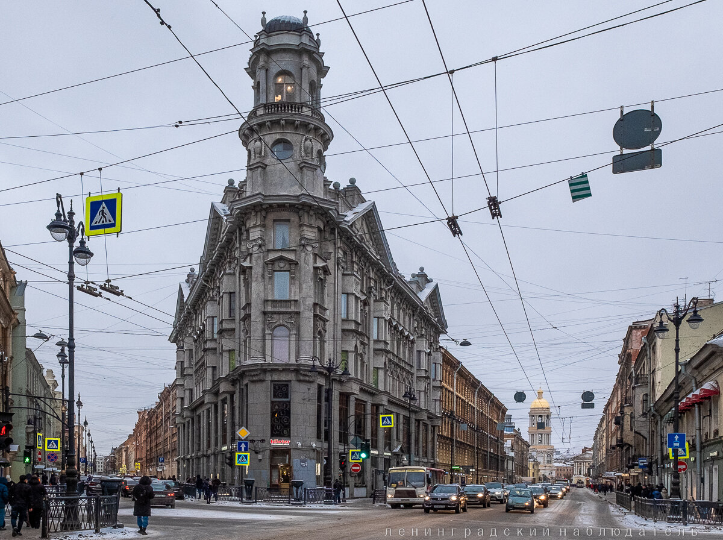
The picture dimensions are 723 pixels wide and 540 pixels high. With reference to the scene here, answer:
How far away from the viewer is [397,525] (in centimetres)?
2631

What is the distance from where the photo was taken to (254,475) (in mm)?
49875

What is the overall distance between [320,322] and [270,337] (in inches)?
136

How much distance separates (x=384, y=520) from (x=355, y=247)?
30.3 m

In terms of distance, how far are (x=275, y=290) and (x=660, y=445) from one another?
101 ft

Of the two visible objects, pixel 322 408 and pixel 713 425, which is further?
pixel 322 408

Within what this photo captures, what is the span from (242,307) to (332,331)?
5.95 meters

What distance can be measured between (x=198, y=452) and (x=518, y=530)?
5046 centimetres

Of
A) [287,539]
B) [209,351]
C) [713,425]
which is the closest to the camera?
[287,539]

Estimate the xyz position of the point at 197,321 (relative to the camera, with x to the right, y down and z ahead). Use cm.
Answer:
(-1455, 458, 7600)

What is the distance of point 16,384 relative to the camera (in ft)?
206

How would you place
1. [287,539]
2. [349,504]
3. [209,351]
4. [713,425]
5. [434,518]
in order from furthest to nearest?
[209,351] > [349,504] > [713,425] > [434,518] > [287,539]

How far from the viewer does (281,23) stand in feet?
182

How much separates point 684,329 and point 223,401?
1298 inches

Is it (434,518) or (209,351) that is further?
(209,351)

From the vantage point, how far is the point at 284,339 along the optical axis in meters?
51.6

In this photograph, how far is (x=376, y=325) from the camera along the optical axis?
63812mm

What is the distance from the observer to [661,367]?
6200 centimetres

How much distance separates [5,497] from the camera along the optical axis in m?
22.6

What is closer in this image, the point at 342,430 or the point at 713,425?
the point at 713,425

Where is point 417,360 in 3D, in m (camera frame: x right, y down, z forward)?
(5.17, 8.35, 79.25)

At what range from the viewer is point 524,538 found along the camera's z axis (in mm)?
21391

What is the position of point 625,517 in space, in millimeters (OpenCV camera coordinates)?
(11824, 11069, 38250)
